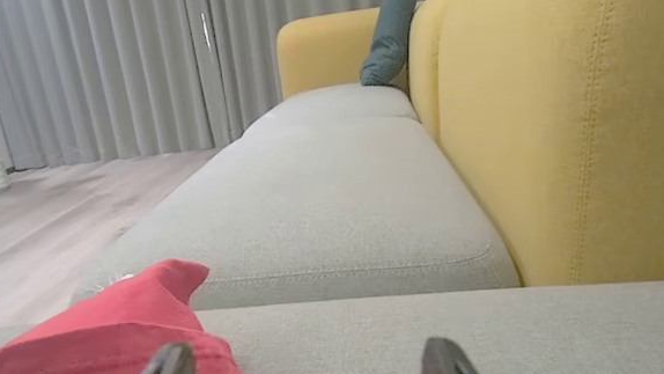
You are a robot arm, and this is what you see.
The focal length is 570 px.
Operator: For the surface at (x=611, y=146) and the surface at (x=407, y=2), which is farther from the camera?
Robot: The surface at (x=407, y=2)
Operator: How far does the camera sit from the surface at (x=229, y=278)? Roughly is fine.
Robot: 65 centimetres
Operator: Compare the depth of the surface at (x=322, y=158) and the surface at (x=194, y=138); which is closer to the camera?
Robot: The surface at (x=322, y=158)
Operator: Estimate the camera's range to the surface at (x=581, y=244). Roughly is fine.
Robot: 58 centimetres
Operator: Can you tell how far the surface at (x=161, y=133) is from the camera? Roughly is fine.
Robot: 401 centimetres
